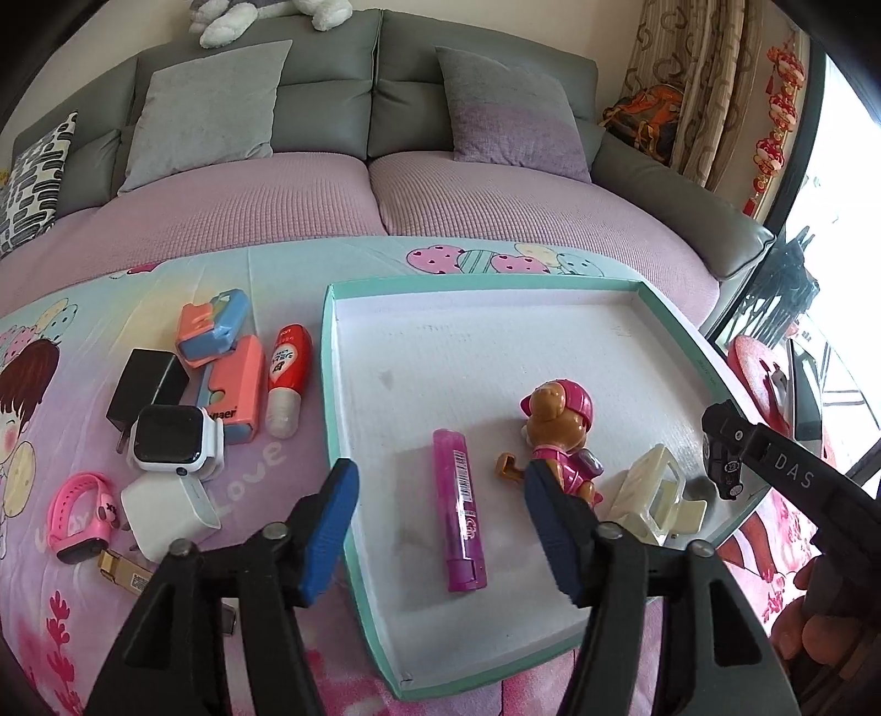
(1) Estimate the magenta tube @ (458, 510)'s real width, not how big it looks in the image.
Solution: Somewhere near 1.8 cm.
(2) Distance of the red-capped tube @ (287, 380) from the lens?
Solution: Somewhere near 17.3 cm.
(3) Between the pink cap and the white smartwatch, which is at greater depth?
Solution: That would be the pink cap.
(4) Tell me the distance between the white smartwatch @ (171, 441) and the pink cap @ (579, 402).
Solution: Somewhere around 19.8 cm.
